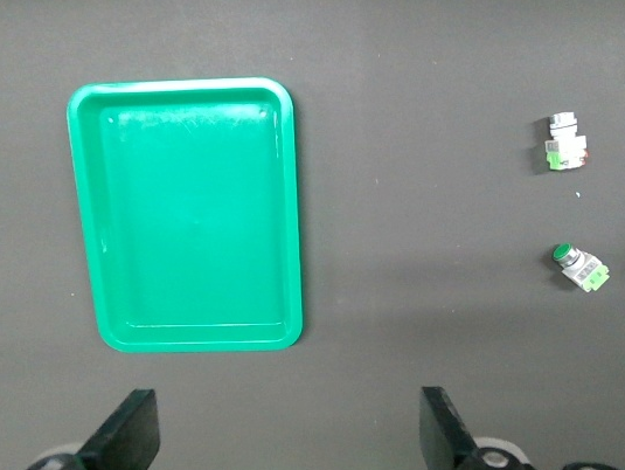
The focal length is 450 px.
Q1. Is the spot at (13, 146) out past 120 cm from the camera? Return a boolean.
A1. False

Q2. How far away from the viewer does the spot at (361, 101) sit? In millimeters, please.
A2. Roughly 541 mm from the viewpoint.

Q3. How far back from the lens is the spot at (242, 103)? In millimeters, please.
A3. 545 mm from the camera.

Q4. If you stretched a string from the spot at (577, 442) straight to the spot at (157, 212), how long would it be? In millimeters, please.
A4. ~652 mm

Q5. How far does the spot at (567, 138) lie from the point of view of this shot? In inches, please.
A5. 20.1 in from the camera.

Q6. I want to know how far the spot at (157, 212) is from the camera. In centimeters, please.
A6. It's roughly 57.5 cm from the lens.

